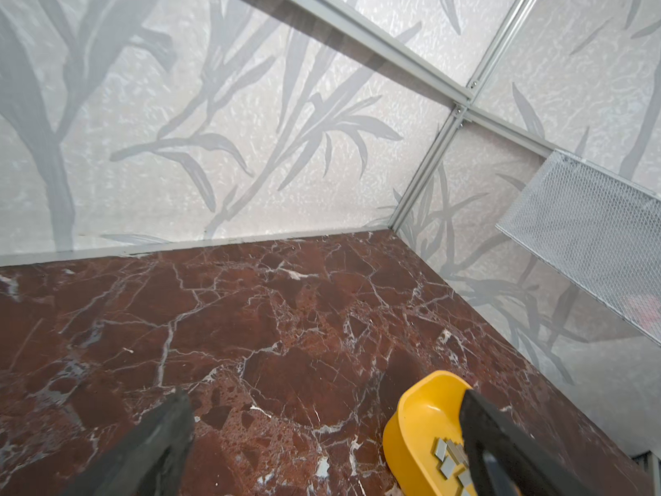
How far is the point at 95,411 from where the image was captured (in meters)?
0.270

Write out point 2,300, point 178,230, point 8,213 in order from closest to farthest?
point 2,300
point 8,213
point 178,230

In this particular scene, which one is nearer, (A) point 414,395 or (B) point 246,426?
(B) point 246,426

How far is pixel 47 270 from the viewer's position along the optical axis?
13.88 inches

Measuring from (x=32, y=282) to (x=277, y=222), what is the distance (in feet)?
1.299

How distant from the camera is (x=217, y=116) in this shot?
42.1 centimetres

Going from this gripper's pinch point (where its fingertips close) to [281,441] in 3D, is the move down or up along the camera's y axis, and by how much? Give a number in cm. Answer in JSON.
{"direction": "down", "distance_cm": 15.6}

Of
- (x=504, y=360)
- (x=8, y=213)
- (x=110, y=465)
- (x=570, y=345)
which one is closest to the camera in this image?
(x=110, y=465)

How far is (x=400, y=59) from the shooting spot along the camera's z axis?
51.2 cm

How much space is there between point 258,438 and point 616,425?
77.5 centimetres

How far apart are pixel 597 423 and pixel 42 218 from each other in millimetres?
1091

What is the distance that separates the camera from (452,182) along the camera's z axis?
2.653ft

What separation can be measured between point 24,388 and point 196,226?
302 millimetres

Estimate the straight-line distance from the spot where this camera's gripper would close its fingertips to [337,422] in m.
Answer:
0.310

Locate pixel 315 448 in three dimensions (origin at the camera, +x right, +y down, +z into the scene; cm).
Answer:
(-1.7, 21.9, 32.7)

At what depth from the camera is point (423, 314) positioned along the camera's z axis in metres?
0.614

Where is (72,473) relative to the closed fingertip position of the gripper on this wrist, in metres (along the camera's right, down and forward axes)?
(-0.218, 0.130, 0.140)

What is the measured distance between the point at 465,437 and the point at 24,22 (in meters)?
0.462

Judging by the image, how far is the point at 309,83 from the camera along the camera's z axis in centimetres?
47.9

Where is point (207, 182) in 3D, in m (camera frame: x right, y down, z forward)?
(-0.212, -0.106, 0.475)

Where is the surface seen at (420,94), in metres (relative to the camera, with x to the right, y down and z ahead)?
(0.212, -0.340, 0.659)

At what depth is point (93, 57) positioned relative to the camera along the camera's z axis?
0.304 metres

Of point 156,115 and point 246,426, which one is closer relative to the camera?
point 246,426

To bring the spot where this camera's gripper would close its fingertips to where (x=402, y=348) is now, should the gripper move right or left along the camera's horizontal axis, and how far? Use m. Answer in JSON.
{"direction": "right", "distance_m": 0.133}

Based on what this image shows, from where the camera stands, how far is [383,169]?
0.755 m

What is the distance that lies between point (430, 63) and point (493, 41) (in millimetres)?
254
